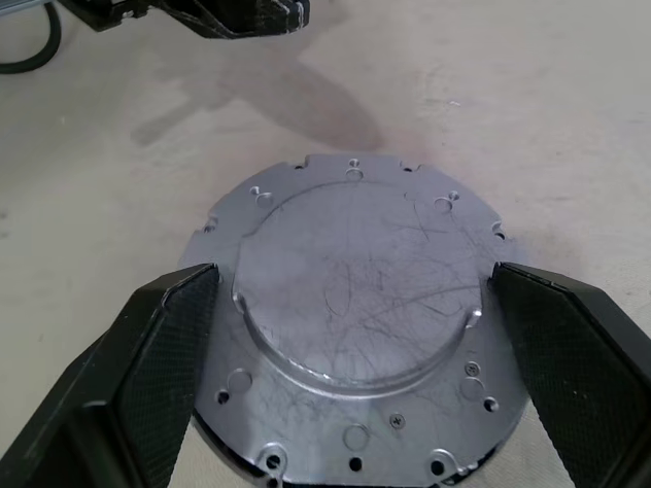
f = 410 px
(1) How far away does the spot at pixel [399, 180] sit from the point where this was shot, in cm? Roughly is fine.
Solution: 12 centimetres.
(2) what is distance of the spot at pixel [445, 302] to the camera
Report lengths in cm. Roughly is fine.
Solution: 9 centimetres.
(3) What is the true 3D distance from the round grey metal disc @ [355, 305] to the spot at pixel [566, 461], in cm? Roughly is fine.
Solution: 5 centimetres.
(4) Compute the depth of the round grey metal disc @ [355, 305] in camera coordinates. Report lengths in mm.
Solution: 92 millimetres.
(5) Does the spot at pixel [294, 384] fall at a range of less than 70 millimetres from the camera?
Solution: No.
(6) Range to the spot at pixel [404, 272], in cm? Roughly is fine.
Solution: 10 centimetres.
